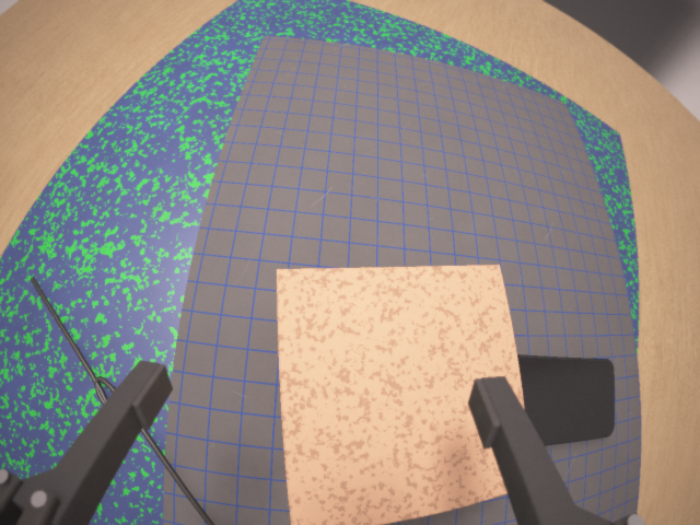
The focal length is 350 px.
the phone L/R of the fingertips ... right
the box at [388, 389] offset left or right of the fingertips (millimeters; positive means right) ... +27
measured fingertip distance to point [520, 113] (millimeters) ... 385
